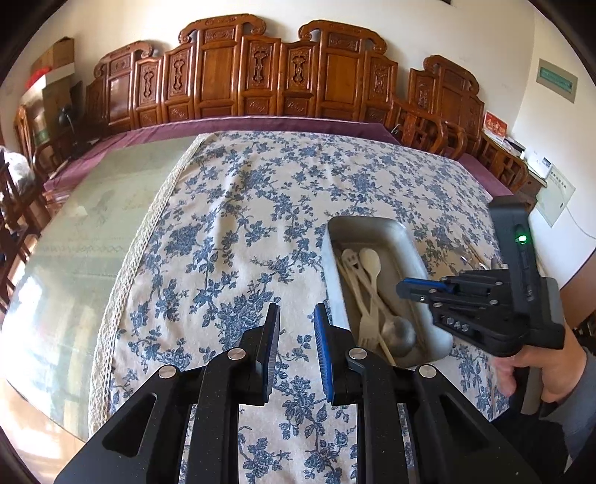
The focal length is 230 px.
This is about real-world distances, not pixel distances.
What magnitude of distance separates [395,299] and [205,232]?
0.995ft

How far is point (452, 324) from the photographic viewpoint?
0.464 ft

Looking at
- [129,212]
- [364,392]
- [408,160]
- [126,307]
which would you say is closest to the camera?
[364,392]

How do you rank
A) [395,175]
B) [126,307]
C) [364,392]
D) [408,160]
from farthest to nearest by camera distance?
[408,160] > [395,175] > [126,307] > [364,392]

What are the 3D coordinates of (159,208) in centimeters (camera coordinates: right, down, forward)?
(-26.2, -8.6, 37.3)

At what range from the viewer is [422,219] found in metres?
0.42

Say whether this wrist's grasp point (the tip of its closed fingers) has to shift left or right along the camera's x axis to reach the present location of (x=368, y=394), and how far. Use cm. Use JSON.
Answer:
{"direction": "right", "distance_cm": 2.2}

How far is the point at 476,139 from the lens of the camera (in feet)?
3.89

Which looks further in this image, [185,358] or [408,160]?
[408,160]

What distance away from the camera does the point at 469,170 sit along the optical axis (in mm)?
927

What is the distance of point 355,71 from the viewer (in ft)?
3.25

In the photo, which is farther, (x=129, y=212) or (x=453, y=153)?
(x=453, y=153)

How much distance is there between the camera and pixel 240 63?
92.7 cm

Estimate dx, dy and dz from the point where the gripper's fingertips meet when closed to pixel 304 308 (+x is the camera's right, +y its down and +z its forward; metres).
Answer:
(0.008, 0.032, 0.144)

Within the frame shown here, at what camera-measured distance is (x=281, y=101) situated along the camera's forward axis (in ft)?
3.58

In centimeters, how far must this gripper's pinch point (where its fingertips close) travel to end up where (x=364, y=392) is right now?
7.5

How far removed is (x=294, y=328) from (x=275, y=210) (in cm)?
21.3

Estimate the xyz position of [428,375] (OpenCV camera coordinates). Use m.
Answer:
(0.044, 0.042, 0.061)

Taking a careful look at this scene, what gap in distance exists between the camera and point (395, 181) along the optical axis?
509 millimetres

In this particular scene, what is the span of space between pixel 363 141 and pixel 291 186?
395mm

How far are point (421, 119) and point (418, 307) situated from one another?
101.6cm

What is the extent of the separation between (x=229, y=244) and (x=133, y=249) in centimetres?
16.9

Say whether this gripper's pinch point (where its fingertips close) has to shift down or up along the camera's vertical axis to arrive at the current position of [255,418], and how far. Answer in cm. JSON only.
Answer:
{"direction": "down", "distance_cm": 13.1}

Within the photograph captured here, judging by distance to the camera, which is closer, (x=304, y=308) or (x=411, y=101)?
(x=304, y=308)

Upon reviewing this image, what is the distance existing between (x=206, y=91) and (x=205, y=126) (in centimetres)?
29.3

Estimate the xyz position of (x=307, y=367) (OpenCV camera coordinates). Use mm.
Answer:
(11, 123, 226)

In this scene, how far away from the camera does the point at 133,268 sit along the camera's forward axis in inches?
11.09
